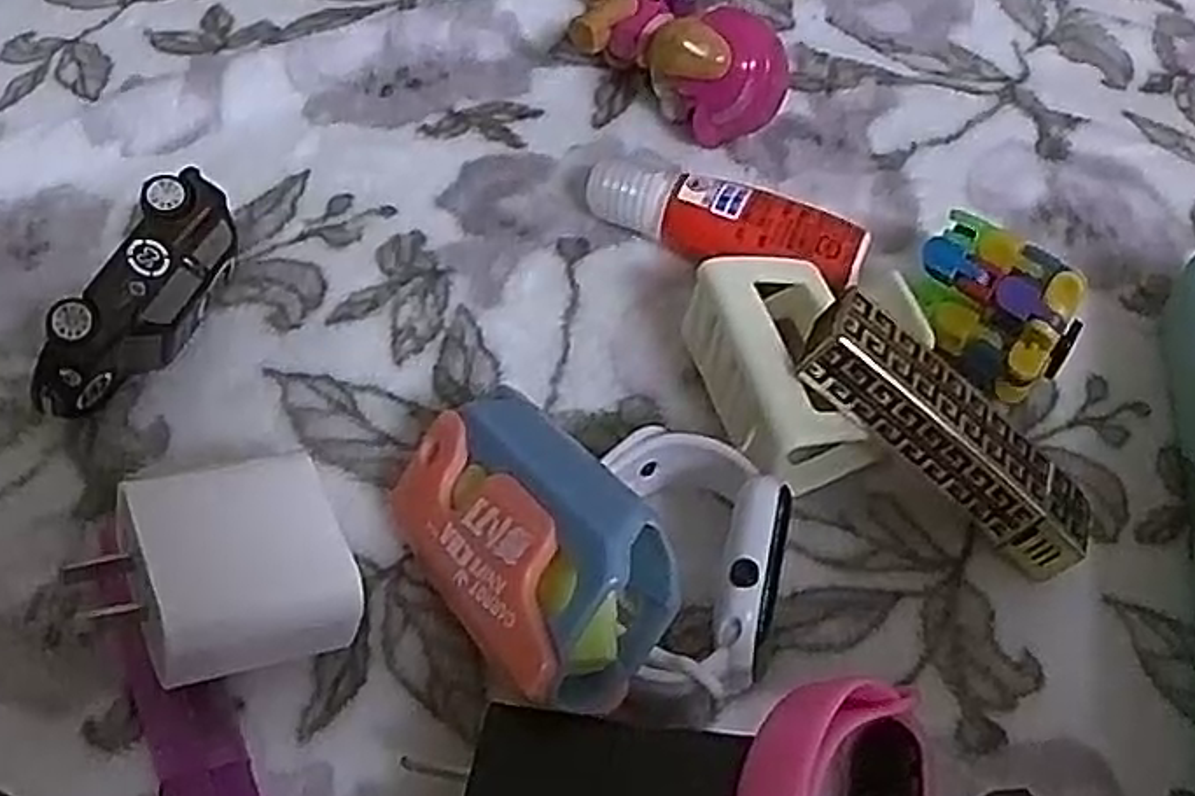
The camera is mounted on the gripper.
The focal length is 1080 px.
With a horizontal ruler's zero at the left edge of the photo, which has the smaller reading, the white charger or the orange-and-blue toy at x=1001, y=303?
the white charger

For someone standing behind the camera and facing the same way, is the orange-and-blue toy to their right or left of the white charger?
right

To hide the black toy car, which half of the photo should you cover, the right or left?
left

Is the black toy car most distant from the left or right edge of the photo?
right

